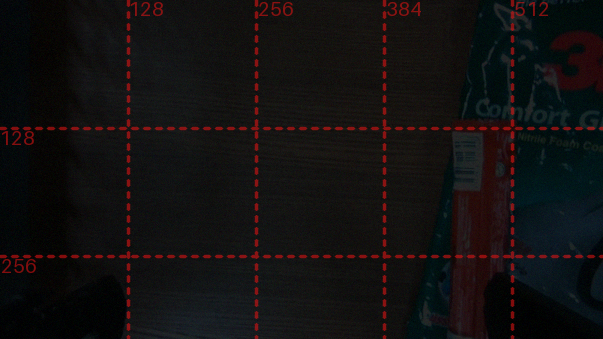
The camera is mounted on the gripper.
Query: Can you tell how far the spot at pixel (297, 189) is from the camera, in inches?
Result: Approximately 8.7 inches.
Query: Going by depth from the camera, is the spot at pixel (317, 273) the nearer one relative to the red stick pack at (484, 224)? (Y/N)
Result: N.
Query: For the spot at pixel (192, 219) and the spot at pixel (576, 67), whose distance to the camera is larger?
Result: The spot at pixel (192, 219).
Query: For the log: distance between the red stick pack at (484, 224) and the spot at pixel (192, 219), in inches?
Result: Approximately 6.9 inches.
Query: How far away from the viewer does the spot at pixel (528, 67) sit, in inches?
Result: Approximately 7.2 inches.
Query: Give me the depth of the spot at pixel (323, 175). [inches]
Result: Approximately 8.6 inches.
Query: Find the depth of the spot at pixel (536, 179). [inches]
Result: Approximately 7.3 inches.
